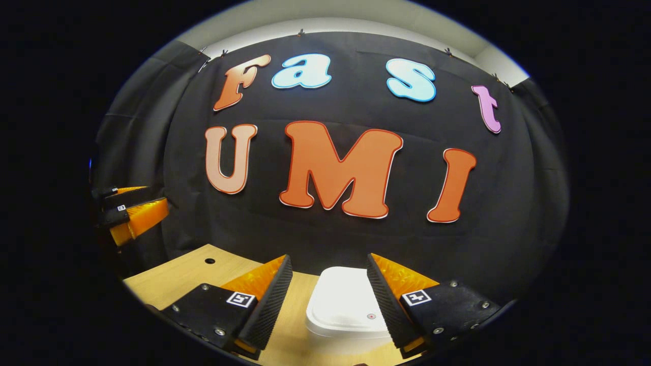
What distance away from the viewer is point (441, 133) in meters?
0.382

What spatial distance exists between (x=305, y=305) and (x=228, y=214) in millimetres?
491

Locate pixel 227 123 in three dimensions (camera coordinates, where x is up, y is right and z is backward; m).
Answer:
(0.275, -0.376, -0.481)

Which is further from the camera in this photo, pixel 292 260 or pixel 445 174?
pixel 292 260

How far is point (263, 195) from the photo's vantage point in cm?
51.4

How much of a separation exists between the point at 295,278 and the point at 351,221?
0.351 metres

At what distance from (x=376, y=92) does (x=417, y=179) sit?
318 mm

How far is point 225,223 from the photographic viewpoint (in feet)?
1.944

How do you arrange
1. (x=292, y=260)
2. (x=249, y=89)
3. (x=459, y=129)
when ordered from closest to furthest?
(x=459, y=129) < (x=249, y=89) < (x=292, y=260)

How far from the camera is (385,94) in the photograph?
389mm

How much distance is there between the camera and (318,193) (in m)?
0.472

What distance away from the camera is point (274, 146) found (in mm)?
466

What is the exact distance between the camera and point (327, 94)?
1.361ft

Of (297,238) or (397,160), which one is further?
(297,238)

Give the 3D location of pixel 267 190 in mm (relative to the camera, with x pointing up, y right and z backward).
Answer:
(-9, -194, -505)

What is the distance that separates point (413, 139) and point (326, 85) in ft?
1.055

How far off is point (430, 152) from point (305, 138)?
14.57 inches

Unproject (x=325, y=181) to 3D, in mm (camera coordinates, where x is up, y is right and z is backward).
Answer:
(20, -5, -460)

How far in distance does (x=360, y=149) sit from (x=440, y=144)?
0.255 m

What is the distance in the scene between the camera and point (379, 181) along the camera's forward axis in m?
0.442

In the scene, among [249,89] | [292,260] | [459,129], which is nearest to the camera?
[459,129]

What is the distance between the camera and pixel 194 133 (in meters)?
0.504

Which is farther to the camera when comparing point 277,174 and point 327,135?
point 277,174
